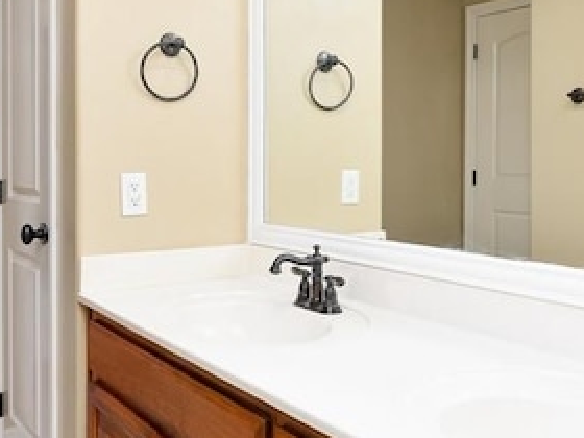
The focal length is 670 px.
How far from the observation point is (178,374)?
1.37 metres

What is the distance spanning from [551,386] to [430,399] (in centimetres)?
20

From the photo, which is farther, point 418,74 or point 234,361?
point 418,74

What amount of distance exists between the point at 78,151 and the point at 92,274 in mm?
334

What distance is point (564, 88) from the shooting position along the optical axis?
129cm

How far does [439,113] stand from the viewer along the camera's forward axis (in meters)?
1.59

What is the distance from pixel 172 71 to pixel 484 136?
95 centimetres

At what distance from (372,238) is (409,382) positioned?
0.69 metres

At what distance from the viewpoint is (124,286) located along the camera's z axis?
1890 mm

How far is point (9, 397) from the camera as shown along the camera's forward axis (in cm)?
254

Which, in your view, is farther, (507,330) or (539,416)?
(507,330)

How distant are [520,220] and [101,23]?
121 centimetres

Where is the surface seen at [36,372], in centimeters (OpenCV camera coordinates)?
(-82, 49, 224)

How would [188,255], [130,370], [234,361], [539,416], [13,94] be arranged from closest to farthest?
[539,416]
[234,361]
[130,370]
[188,255]
[13,94]

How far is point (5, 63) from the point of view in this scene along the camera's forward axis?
8.06ft

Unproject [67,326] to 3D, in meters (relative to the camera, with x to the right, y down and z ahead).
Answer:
(-0.63, 0.30, 1.95)

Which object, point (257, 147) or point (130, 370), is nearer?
point (130, 370)

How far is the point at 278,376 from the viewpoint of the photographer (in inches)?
44.2

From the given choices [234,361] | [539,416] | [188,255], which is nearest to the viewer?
[539,416]

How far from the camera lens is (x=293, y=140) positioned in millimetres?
2049

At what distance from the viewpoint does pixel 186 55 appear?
6.48 ft

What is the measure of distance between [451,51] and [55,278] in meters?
1.28

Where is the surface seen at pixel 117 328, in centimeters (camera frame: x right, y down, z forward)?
(-42, 26, 168)
